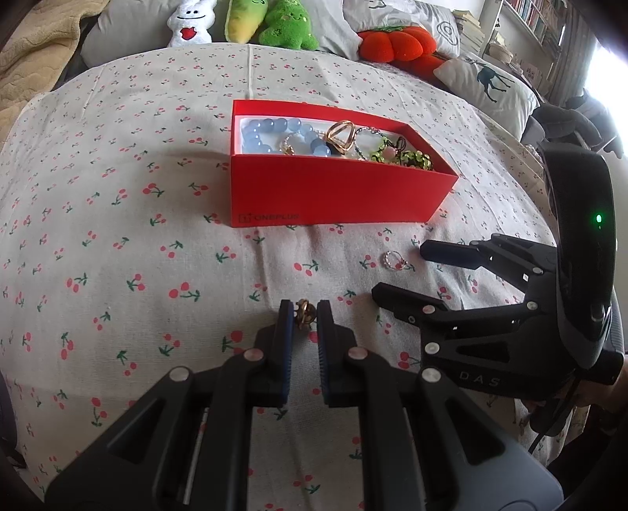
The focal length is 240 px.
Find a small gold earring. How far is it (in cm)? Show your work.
Pixel: (303, 310)
Edge pixels: (305, 298), (305, 325)
Size in pixels = 325 - 298 = 27 px
Physical size ≈ 1.4 cm
Depth = focal length · physical size / size in pixels = 240 · 1.4 / 27 = 12.4 cm
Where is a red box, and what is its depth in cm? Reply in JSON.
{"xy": [333, 196], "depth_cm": 15.6}
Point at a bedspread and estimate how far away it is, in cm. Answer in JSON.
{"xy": [117, 255], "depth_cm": 12.2}
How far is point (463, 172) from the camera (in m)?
0.29
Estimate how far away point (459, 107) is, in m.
0.45
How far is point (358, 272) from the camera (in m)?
0.16
